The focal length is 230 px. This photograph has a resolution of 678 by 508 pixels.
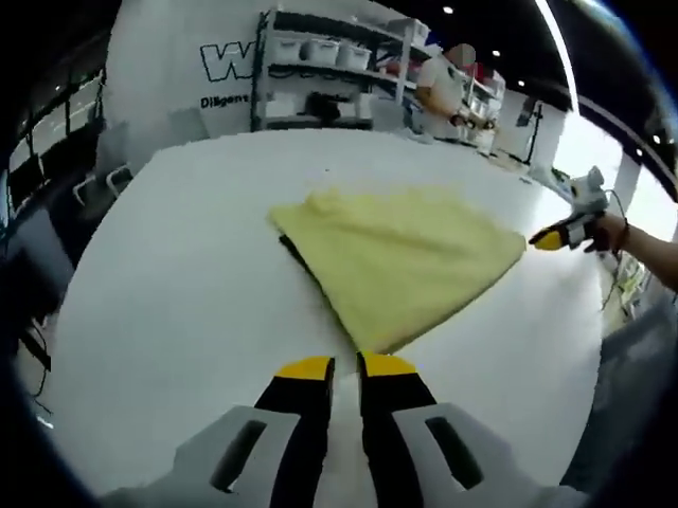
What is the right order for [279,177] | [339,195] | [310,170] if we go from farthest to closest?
[310,170], [279,177], [339,195]

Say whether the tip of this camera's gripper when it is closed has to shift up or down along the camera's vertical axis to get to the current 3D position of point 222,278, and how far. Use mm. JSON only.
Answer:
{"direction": "up", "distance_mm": 27}

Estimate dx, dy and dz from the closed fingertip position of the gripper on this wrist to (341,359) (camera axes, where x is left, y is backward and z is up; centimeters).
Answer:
(-0.1, -2.4, -2.5)

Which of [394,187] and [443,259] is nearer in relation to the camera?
[443,259]

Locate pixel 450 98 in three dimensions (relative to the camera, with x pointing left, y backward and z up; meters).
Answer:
(-0.751, -1.171, 1.092)

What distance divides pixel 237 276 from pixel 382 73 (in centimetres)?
273.9

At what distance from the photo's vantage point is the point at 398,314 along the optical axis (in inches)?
7.13

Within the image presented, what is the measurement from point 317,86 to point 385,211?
2663 mm

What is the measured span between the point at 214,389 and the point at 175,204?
308 millimetres

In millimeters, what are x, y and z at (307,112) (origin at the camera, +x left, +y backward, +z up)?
(377, -1991, 1472)

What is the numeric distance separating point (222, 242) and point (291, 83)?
102.79 inches

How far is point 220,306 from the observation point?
6.53 inches

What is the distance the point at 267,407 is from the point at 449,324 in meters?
0.171

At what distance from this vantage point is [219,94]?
5.317ft

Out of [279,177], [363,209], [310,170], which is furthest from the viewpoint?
[310,170]

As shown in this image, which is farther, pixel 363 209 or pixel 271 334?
pixel 363 209

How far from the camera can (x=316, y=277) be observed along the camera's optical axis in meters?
0.206

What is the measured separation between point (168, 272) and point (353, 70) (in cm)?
230.4

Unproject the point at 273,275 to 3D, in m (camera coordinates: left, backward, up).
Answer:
(0.065, -0.202, -0.020)

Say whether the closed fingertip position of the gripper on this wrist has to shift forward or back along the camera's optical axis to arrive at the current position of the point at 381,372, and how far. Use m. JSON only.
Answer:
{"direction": "back", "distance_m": 0.036}

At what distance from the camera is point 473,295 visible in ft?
0.681

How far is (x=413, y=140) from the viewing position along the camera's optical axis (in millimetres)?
1039

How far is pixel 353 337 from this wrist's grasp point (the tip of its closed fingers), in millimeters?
37

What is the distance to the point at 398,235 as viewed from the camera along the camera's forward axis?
27.0 cm

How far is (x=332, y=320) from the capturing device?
0.174m

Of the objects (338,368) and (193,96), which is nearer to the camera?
(338,368)

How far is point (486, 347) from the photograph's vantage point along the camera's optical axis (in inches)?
6.32
